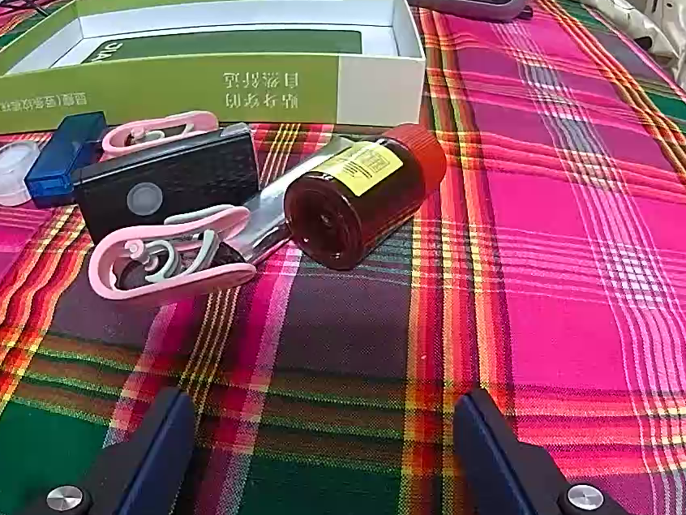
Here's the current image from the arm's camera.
To place the plaid cloth located at (600,268) at the horizontal centre of the image, should we move it left or right?

Left.

If the camera stays put, does the pink clip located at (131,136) need to go right or left to end up horizontally centred?

Right.

To bring the brown bottle to the plaid cloth located at (600,268), should the robot move it toward the left or the right side of the image?

Right.

Moving the green box located at (316,70) horizontally to reach the plaid cloth located at (600,268): right or left?

Right.

Which direction on screen, down or up, brings the plaid cloth located at (600,268) to the pink clip?

Up.

